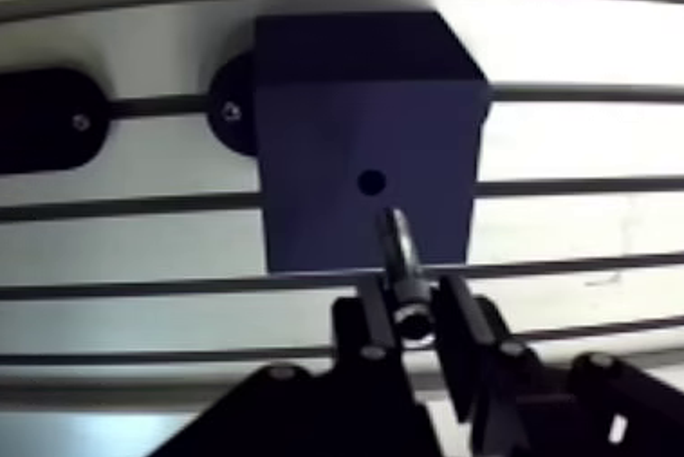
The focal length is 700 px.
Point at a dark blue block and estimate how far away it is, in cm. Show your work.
Location: (370, 82)
Endpoints: (258, 145), (480, 136)
Size in the image = sqrt((480 - 258)^2 + (145 - 136)^2) = 222 px
Actual size ≈ 7.3 cm
Depth = focal length * actual size / size in the image = 700 * 7.3 / 222 = 23.0 cm
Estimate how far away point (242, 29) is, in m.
0.271
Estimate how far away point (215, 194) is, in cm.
32.3
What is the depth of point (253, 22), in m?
0.260
